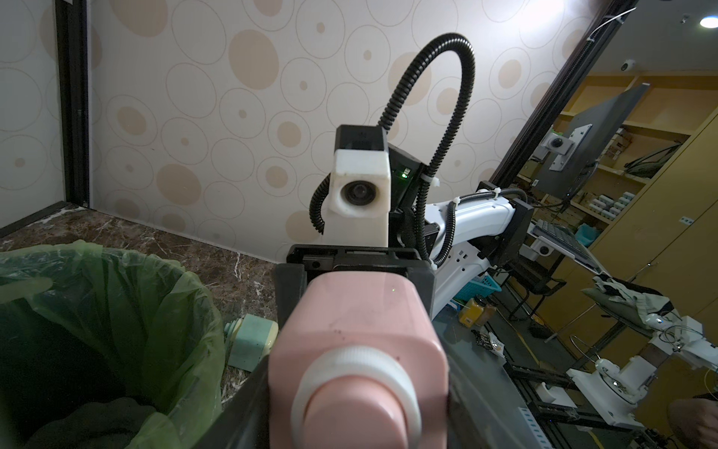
Prompt: farther from camera: the spot at pixel (396,53) or the spot at pixel (623,269)?
Response: the spot at pixel (623,269)

Prompt: Estimate how far from the lens the spot at pixel (641,299) is.
Response: 185.2 cm

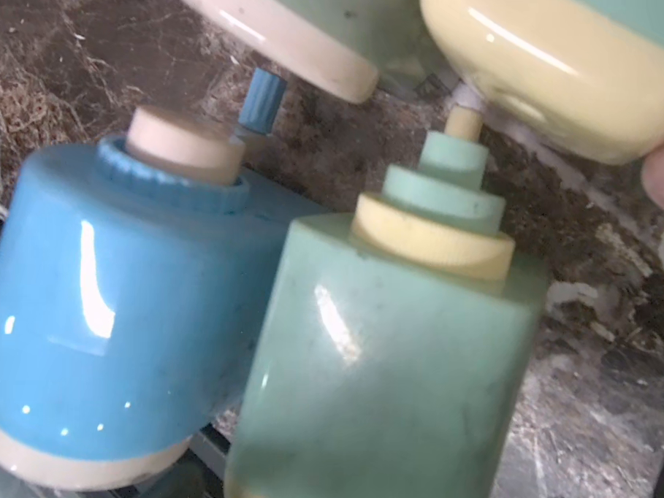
Prompt: farther from camera: the spot at pixel (166,198) or the spot at pixel (422,496)?
Response: the spot at pixel (166,198)

Prompt: Estimate how far from the lens the spot at pixel (631,336) is.
Response: 14.0 cm

